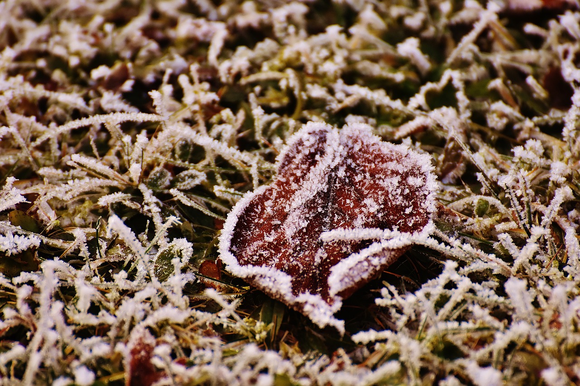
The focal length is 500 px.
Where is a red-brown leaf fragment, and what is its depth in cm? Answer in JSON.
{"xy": [322, 207], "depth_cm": 11.0}
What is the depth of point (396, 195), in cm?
10.8
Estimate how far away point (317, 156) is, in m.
0.112
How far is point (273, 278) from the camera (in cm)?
10.3
